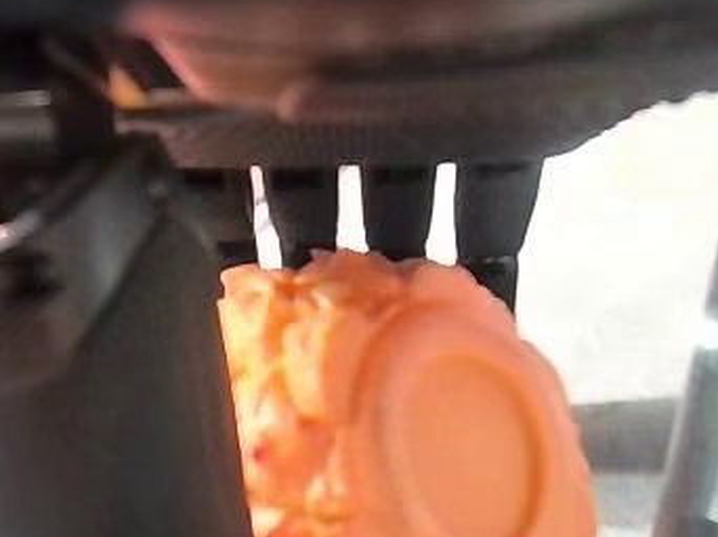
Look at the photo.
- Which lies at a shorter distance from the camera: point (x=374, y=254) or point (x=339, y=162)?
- Point (x=339, y=162).
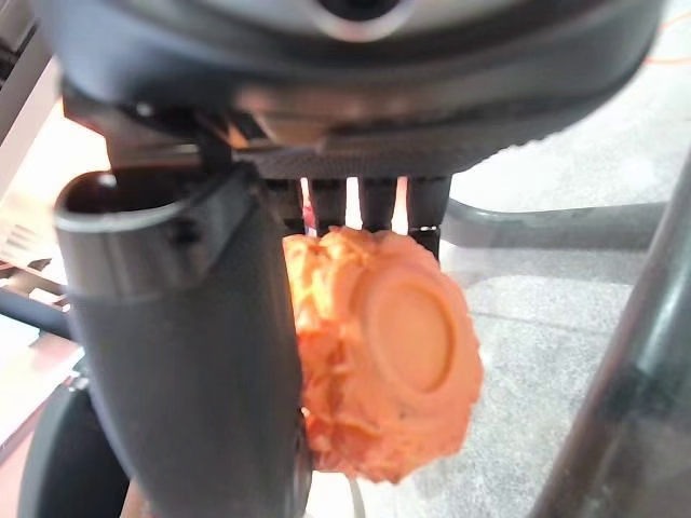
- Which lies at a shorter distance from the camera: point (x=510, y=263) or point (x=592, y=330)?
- Point (x=592, y=330).
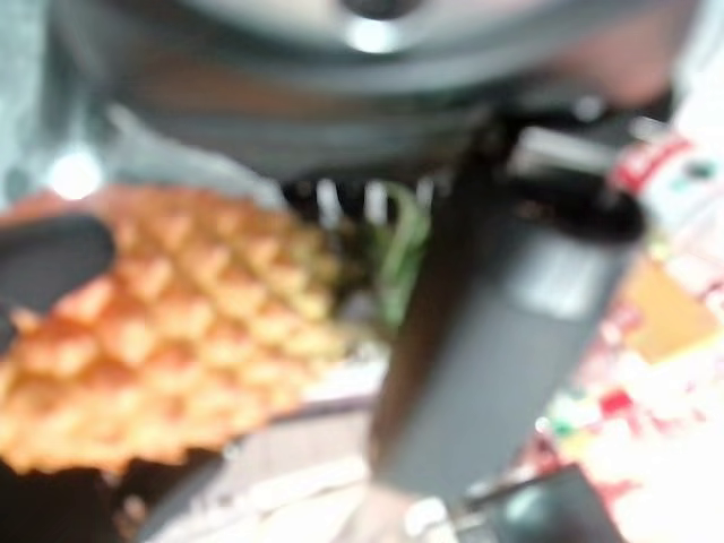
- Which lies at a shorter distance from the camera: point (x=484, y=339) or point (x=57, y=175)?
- Point (x=484, y=339).
